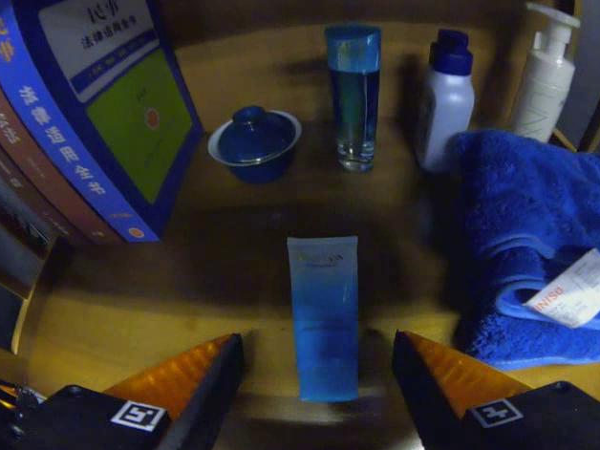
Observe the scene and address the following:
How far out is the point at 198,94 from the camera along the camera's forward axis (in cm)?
30.1

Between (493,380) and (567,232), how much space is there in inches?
3.67

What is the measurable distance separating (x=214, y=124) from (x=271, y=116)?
125 millimetres

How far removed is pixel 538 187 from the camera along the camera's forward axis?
12.8cm

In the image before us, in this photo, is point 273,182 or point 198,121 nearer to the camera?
point 273,182

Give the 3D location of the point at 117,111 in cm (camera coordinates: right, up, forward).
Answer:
(-13.8, 9.5, 18.9)

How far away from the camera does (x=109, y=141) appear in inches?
7.27

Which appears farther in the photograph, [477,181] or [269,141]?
[269,141]

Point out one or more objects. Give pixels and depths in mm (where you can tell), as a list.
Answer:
- tall clear-and-blue bottle (354, 96)
- wooden countertop (160, 311): 201 mm
- blue cap (452, 55): 156 mm
- blue squeeze tube (324, 319): 179 mm
- white pump bottle (546, 77): 153 mm
- folded blue towel (561, 235): 113 mm

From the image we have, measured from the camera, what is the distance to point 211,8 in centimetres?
21.1

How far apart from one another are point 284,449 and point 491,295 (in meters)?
0.144

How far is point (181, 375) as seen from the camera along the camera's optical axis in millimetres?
102

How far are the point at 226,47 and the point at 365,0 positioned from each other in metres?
0.139

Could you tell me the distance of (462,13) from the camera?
188 mm

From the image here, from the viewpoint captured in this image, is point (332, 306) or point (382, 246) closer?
point (332, 306)

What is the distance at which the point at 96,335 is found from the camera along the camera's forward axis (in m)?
0.190

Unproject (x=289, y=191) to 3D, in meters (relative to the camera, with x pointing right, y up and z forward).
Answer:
(-0.009, 0.032, 0.259)

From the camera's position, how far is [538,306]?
0.103m
